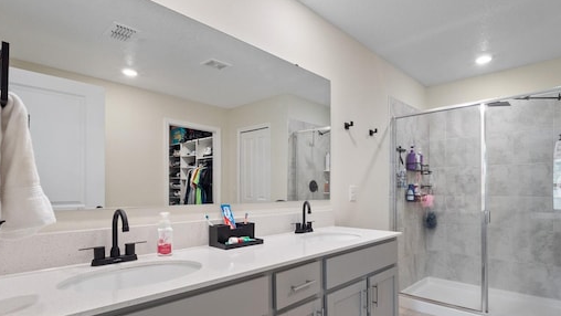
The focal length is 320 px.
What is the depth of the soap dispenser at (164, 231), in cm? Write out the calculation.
Edges: (165, 211), (164, 255)
Actual size ~ 19.3 cm
Size in the image = sqrt((165 - 164)**2 + (255 - 211)**2) = 44 px
Distance from the camera = focal length * actual size / size in the image = 320 * 19.3 / 44 = 140.4 cm
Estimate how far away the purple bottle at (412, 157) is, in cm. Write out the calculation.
Edges: (411, 146), (411, 171)
Actual size ~ 28.1 cm
Size in the image = 171 - 146 = 25 px
Distance from the camera = focal length * actual size / size in the image = 320 * 28.1 / 25 = 359.7 cm
